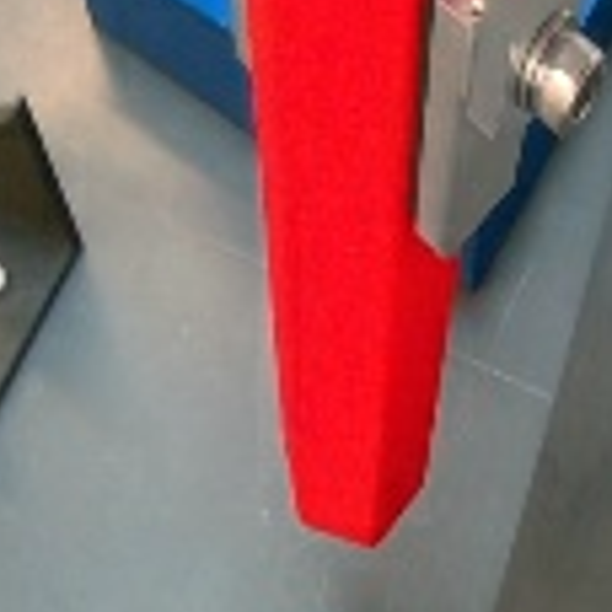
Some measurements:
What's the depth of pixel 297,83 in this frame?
128 mm.
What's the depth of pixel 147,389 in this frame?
347 mm.
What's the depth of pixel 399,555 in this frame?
310 mm.
